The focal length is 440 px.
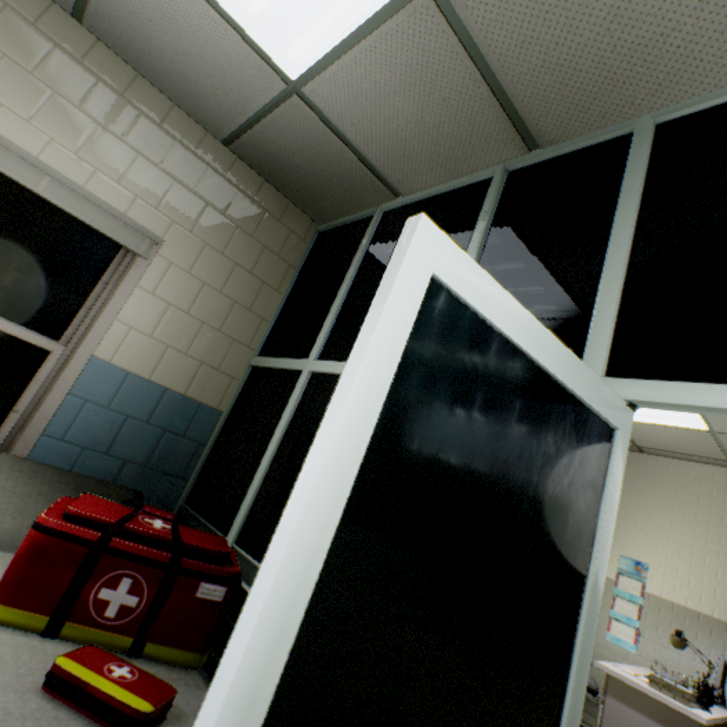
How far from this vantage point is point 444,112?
2151 millimetres

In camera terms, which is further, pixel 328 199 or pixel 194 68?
pixel 328 199

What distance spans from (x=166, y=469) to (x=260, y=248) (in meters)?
1.70

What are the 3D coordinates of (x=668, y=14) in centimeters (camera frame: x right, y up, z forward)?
(107, 122, 142)

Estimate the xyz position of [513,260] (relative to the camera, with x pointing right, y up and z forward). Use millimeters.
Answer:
(692, 478, 1970)

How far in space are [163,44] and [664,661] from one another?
736 cm

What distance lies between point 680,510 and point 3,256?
716 cm

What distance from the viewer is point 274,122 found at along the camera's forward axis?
2707 millimetres

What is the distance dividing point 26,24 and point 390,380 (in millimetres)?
3171

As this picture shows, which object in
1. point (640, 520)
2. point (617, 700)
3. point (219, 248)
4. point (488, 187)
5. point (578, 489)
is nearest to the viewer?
point (578, 489)

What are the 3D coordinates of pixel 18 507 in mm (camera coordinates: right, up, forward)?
(-1559, -644, 2141)

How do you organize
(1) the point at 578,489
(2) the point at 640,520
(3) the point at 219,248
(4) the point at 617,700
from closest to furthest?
(1) the point at 578,489
(3) the point at 219,248
(4) the point at 617,700
(2) the point at 640,520

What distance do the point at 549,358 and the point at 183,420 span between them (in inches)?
104

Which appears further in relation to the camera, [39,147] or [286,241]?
[286,241]

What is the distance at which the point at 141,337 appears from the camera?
2.91 m

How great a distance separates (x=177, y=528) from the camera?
66.0 inches

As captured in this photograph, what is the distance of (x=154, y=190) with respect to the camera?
2894mm

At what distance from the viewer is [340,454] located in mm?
753

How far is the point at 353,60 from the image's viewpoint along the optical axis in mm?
2074

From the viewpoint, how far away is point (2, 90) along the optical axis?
2392 millimetres

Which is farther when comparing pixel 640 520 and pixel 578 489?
pixel 640 520

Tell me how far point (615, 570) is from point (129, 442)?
234 inches

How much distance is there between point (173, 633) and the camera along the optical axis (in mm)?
1541
